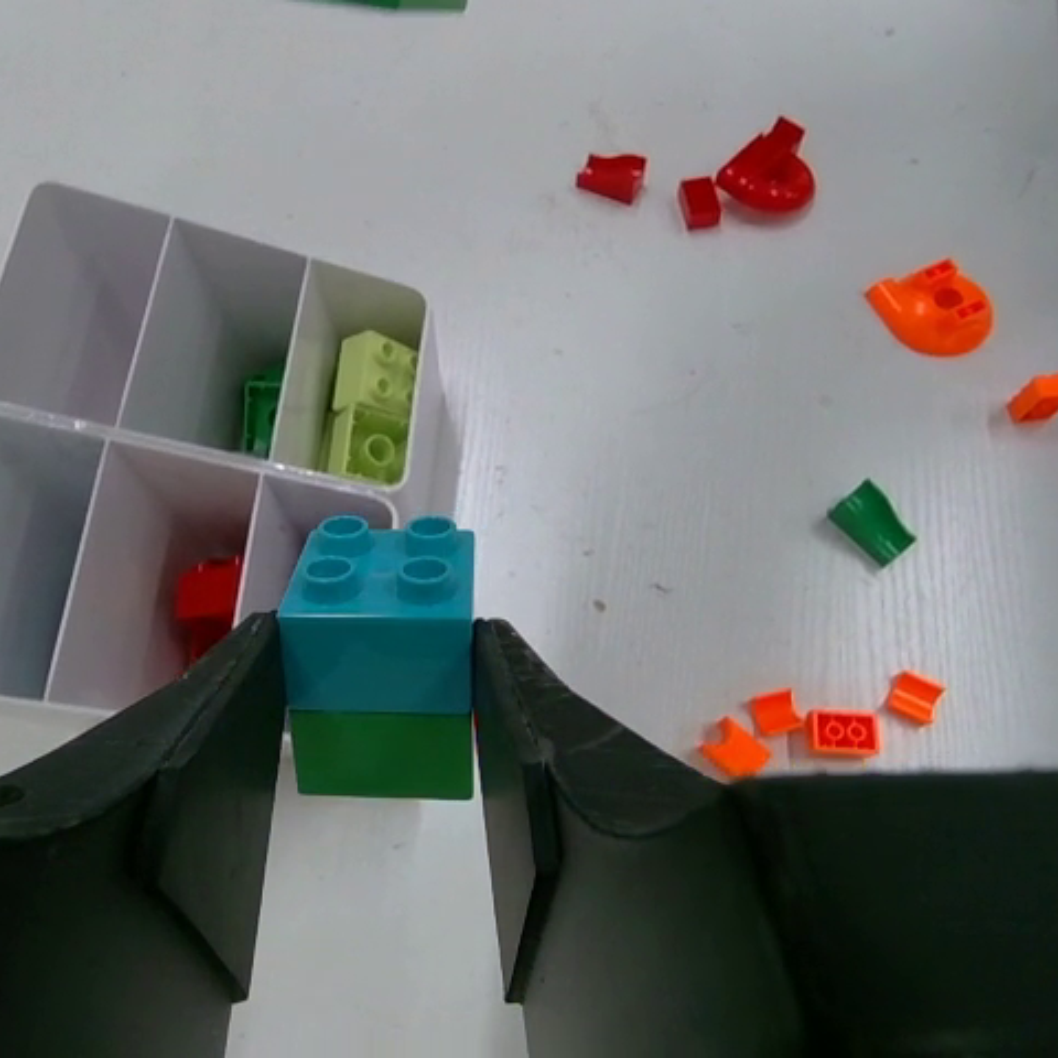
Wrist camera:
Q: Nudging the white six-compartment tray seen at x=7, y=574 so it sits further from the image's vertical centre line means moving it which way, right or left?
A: Left.
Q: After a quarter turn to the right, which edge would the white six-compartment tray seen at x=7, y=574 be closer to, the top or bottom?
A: Top.
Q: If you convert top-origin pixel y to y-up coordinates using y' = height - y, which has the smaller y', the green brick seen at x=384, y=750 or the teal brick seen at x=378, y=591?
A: The green brick.
